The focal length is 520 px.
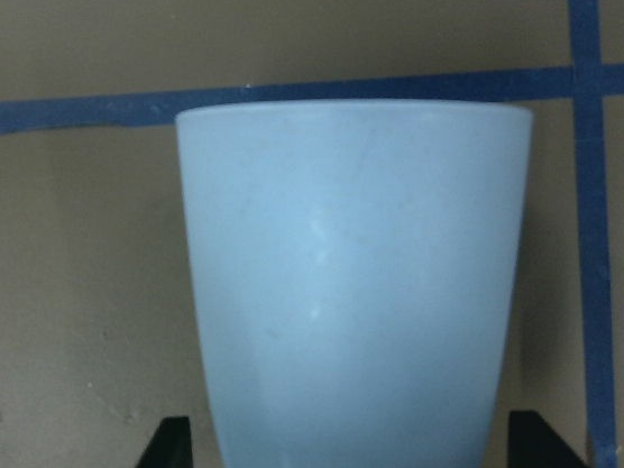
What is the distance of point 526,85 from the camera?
0.165m

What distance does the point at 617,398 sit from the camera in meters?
0.173

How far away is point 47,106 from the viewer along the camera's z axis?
155mm

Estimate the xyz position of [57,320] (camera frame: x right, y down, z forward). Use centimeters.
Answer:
(-7.8, 2.6, 15.8)

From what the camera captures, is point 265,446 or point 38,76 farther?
point 38,76

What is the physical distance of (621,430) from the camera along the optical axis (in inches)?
6.83

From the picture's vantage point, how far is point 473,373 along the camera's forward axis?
111mm

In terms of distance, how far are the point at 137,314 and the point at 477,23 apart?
0.455ft

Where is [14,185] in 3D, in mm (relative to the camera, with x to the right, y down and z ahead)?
(-89, -14, 155)

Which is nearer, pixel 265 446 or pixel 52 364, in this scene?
pixel 265 446

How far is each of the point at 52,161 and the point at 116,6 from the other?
0.050 metres

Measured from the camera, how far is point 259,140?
0.314 feet

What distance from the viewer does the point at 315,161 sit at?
0.093 meters

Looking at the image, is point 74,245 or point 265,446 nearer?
point 265,446

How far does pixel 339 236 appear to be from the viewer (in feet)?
0.312

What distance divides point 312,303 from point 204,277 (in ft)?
0.091

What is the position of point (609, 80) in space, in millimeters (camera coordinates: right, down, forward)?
(95, -49, 167)

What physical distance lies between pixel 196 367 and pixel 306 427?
0.222 feet

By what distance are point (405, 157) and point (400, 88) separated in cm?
7.6

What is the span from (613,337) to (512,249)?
0.083 m

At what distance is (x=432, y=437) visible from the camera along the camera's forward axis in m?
0.109
